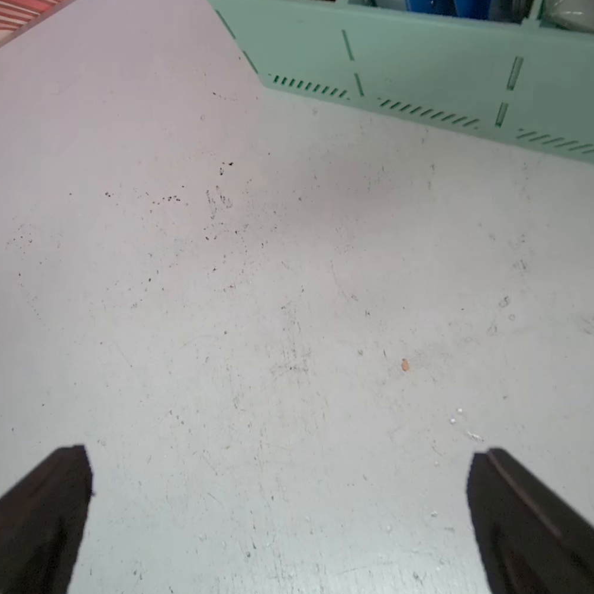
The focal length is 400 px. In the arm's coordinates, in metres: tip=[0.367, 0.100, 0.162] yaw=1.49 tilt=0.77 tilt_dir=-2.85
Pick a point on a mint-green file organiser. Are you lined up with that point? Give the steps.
Mint-green file organiser: at (537, 77)
Going straight down, the gripper lands at: (380, 400)
Error right in the image: about 0.082 m
Error up in the image: about 0.134 m
Image right, in the arm's axes = (cos(yaw), sin(yaw)) = (cos(1.49), sin(1.49)) = (0.081, 0.997)
Image up, in the arm's axes = (-sin(yaw), cos(yaw)) = (-0.997, 0.081)
Move = error right * image right + error up * image up = 0.082 * (0.081, 0.997) + 0.134 * (-0.997, 0.081) = (-0.127, 0.093) m
Target = tip + move = (0.367, 0.100) + (-0.127, 0.093) = (0.240, 0.193) m
Distance to move = sqrt((-0.127)^2 + 0.093^2) = 0.157 m
Lined up (within 0.02 m)? 0.157 >= 0.02, so no
